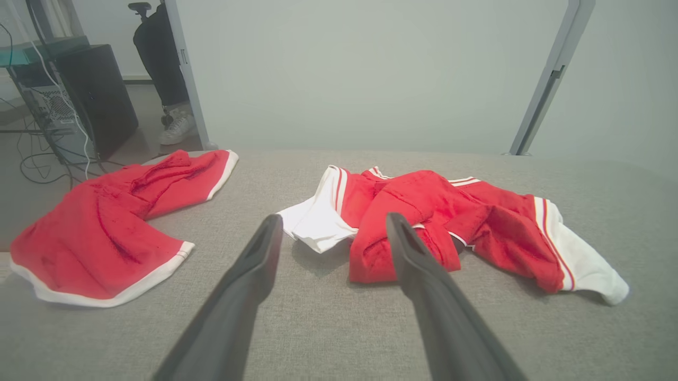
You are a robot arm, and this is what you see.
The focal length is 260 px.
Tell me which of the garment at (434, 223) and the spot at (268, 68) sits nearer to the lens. The garment at (434, 223)
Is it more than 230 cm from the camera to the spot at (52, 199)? No
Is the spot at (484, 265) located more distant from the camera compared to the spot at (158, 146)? No
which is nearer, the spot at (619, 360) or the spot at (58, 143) The spot at (619, 360)
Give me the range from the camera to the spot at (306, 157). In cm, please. Roughly 47.8 cm
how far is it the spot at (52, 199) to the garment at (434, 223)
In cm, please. Roughly 140.5 cm
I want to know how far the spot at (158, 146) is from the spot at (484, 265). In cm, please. Roughly 166.2 cm
